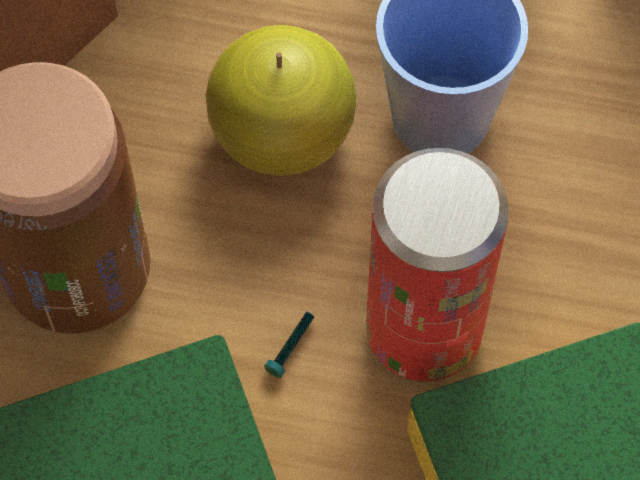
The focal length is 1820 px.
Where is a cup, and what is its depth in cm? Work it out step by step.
Location: (449, 60)
Edge pixels: (384, 77), (512, 77)
Apparent size = 512 - 384 = 128 px
Actual size ~ 5.7 cm
Depth = focal length * actual size / apparent size = 1820 * 5.7 / 128 = 81.0 cm
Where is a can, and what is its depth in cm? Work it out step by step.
Location: (433, 262)
Edge pixels: (369, 261), (497, 268)
Apparent size = sqrt((497 - 369)**2 + (268 - 261)**2) = 128 px
Actual size ~ 5.2 cm
Depth = focal length * actual size / apparent size = 1820 * 5.2 / 128 = 73.9 cm
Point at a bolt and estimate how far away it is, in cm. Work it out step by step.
Location: (288, 347)
Edge pixels: (271, 373), (310, 314)
Apparent size = sqrt((310 - 271)**2 + (373 - 314)**2) = 71 px
Actual size ~ 3.3 cm
Depth = focal length * actual size / apparent size = 1820 * 3.3 / 71 = 84.6 cm
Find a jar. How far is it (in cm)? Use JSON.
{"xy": [66, 202], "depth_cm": 70.9}
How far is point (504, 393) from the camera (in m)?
0.773
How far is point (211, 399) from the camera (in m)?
0.776
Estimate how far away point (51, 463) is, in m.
0.764
